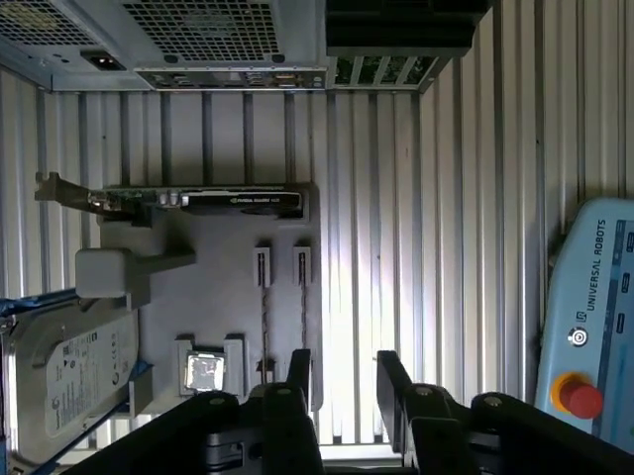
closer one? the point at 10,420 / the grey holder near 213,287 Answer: The point at 10,420
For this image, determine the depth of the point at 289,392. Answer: About 10.9cm
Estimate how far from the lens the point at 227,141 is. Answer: About 36.6cm
